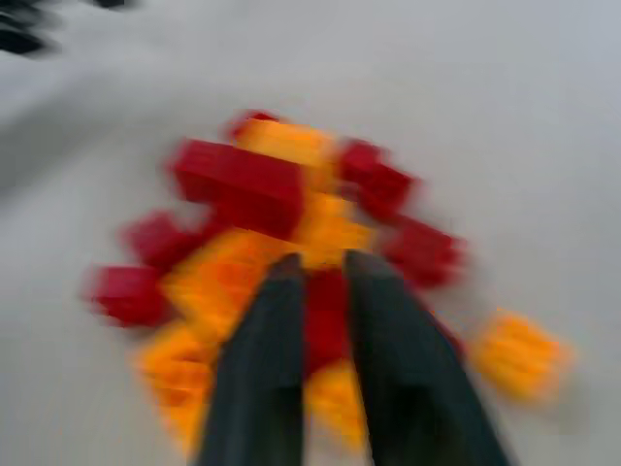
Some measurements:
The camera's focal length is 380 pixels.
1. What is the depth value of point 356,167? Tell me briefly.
It's 8.1 inches away.
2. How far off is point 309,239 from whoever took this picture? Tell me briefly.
About 6.7 inches from the camera.
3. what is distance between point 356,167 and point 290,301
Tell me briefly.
I get 5.7 inches.
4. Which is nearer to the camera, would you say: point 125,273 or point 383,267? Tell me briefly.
That's point 383,267.
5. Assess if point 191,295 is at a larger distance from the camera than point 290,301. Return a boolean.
true
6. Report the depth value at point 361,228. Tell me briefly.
Somewhere near 7.6 inches.
